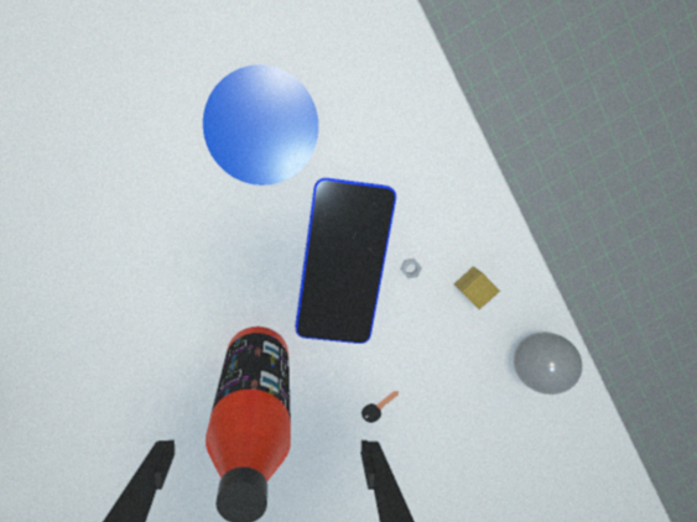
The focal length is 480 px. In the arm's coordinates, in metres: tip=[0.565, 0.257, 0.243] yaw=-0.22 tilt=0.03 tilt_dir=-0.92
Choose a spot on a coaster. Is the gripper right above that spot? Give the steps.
Coaster: at (260, 125)
Spot straight below the gripper: (276, 262)
Error right in the picture ~ -0.013 m
Error up in the picture ~ 0.120 m
Picture right, in the arm's axes = (cos(yaw), sin(yaw)) = (cos(-0.22), sin(-0.22)) = (0.976, -0.218)
Picture up, in the arm's axes = (-sin(yaw), cos(yaw)) = (0.218, 0.976)
Move = error right * picture right + error up * picture up = -0.013 * (0.976, -0.218) + 0.120 * (0.218, 0.976) = (0.013, 0.120) m
Target = tip + move = (0.565, 0.257) + (0.013, 0.120) = (0.578, 0.377) m
Distance to move = sqrt(0.013**2 + 0.120**2) = 0.121 m
Lined up (within 0.02 m)? 0.121 >= 0.02, so no
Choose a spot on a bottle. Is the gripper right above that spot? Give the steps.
Bottle: at (250, 422)
Spot straight below the gripper: (276, 262)
Error right in the picture ~ -0.016 m
Error up in the picture ~ -0.067 m
Picture right, in the arm's axes = (cos(yaw), sin(yaw)) = (cos(-0.22), sin(-0.22)) = (0.976, -0.218)
Picture up, in the arm's axes = (-sin(yaw), cos(yaw)) = (0.218, 0.976)
Move = error right * picture right + error up * picture up = -0.016 * (0.976, -0.218) + (-0.067) * (0.218, 0.976) = (-0.030, -0.062) m
Target = tip + move = (0.565, 0.257) + (-0.030, -0.062) = (0.535, 0.195) m
Distance to move = sqrt((-0.030)**2 + (-0.062)**2) = 0.069 m
Lined up (within 0.02 m)? 0.069 >= 0.02, so no
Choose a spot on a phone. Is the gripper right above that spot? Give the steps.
Phone: at (344, 260)
Spot straight below the gripper: (276, 262)
Error right in the picture ~ 0.060 m
Error up in the picture ~ 0.005 m
Picture right, in the arm's axes = (cos(yaw), sin(yaw)) = (cos(-0.22), sin(-0.22)) = (0.976, -0.218)
Picture up, in the arm's axes = (-sin(yaw), cos(yaw)) = (0.218, 0.976)
Move = error right * picture right + error up * picture up = 0.060 * (0.976, -0.218) + 0.005 * (0.218, 0.976) = (0.060, -0.008) m
Target = tip + move = (0.565, 0.257) + (0.060, -0.008) = (0.625, 0.249) m
Distance to move = sqrt(0.060**2 + (-0.008)**2) = 0.061 m
Lined up (within 0.02 m)? 0.061 >= 0.02, so no
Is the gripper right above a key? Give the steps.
Key: at (376, 408)
Spot straight below the gripper: (276, 262)
Error right in the picture ~ 0.099 m
Error up in the picture ~ -0.150 m
Picture right, in the arm's axes = (cos(yaw), sin(yaw)) = (cos(-0.22), sin(-0.22)) = (0.976, -0.218)
Picture up, in the arm's axes = (-sin(yaw), cos(yaw)) = (0.218, 0.976)
Move = error right * picture right + error up * picture up = 0.099 * (0.976, -0.218) + (-0.150) * (0.218, 0.976) = (0.064, -0.168) m
Target = tip + move = (0.565, 0.257) + (0.064, -0.168) = (0.629, 0.089) m
Distance to move = sqrt(0.064**2 + (-0.168)**2) = 0.180 m
Lined up (within 0.02 m)? 0.180 >= 0.02, so no
